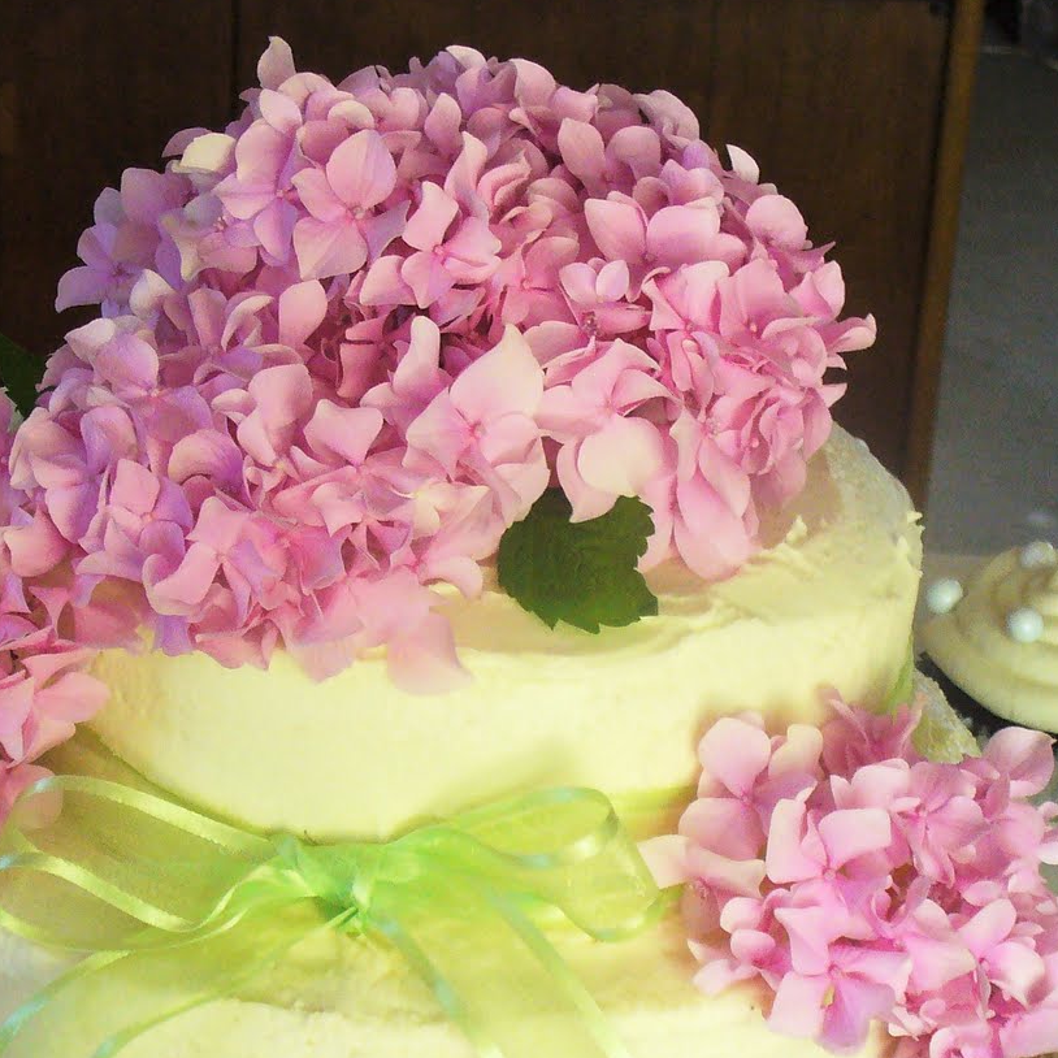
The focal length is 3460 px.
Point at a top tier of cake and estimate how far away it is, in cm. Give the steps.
Location: (543, 684)
Opposite edges: (138, 771), (913, 590)
Apparent size = √((913 - 138)² + (771 - 590)²) = 796 px
Physical size ≈ 18.6 cm
Distance from the camera = focal length × physical size / apparent size = 3460 × 18.6 / 796 = 80.8 cm
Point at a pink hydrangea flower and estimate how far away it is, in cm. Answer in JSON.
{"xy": [881, 889], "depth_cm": 79.1}
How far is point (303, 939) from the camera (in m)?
0.812
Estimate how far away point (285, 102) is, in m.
0.790
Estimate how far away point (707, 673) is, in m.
0.811
